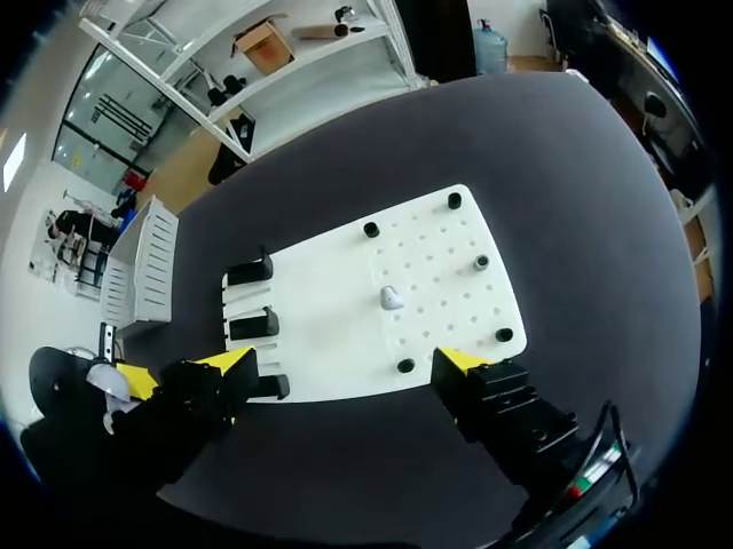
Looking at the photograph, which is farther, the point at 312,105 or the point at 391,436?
the point at 312,105

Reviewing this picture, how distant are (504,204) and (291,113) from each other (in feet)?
5.297

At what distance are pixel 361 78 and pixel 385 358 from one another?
1.681m

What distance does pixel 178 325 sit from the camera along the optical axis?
0.311 meters

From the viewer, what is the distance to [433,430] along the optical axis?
15.8 cm

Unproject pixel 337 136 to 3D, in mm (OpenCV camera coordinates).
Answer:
(-19, -172, 287)

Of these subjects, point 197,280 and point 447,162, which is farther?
point 197,280

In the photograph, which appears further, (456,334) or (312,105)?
(312,105)

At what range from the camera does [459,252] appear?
18.9cm

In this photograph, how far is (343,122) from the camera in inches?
11.55

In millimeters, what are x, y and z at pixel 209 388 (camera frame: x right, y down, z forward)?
(-48, 41, 64)

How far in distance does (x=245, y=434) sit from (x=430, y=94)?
1.620ft

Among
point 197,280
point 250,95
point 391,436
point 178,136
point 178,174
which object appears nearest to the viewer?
point 391,436

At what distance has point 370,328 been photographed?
0.652 ft

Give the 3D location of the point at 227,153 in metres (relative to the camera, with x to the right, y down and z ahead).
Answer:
(-0.918, -0.835, 1.474)

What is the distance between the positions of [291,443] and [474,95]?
1.547 feet

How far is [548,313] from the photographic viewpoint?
15.0 cm

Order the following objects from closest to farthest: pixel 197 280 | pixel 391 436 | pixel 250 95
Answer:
1. pixel 391 436
2. pixel 197 280
3. pixel 250 95

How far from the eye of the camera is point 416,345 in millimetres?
181

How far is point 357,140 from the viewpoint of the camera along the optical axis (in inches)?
10.70

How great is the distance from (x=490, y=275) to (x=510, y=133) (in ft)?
0.581

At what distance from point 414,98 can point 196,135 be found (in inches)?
133.95

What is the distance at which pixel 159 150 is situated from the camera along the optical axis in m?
2.512
